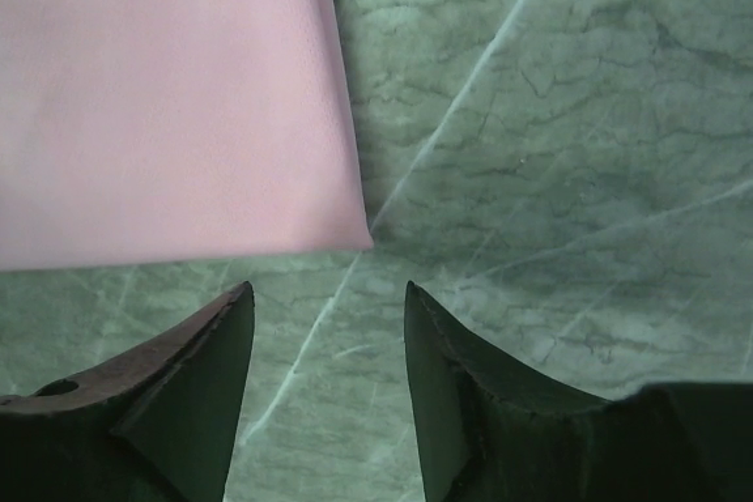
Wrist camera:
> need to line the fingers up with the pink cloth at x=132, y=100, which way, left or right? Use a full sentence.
To reach the pink cloth at x=132, y=100, the hand has to go left.
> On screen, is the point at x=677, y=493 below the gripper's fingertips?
Yes.
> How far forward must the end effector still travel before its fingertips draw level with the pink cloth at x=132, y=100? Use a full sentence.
Counting only the direction the gripper points, the pink cloth at x=132, y=100 is ahead of the jaw tips by 6.5 cm.
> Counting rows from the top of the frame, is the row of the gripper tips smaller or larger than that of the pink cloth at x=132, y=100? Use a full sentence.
The row number is larger for the gripper tips.
